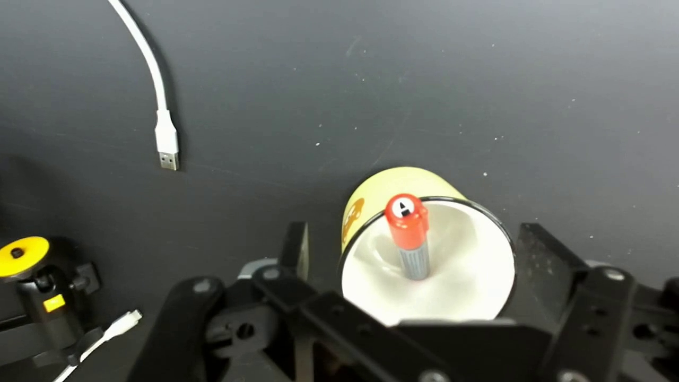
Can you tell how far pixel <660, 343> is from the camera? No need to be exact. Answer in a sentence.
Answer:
Along the camera's viewing axis, pixel <660, 343> is 0.11 m out.
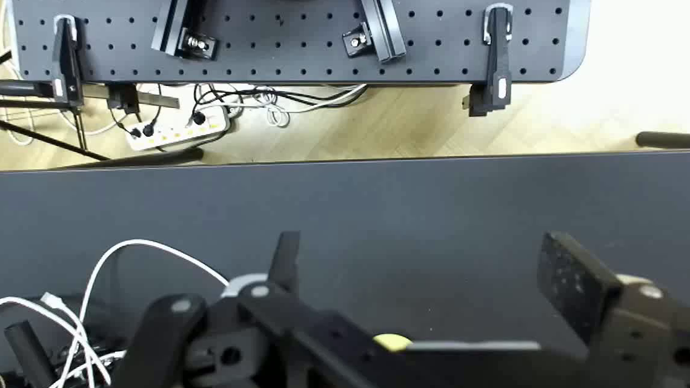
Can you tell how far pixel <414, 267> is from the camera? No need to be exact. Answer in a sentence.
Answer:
Along the camera's viewing axis, pixel <414, 267> is 0.54 m out.
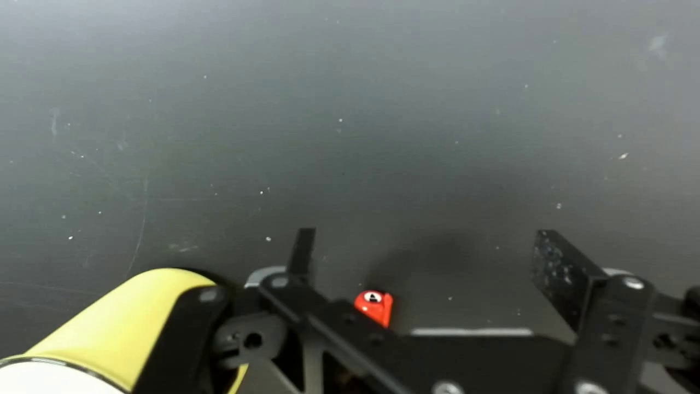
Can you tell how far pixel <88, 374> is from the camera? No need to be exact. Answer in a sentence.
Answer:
Along the camera's viewing axis, pixel <88, 374> is 0.15 m out.
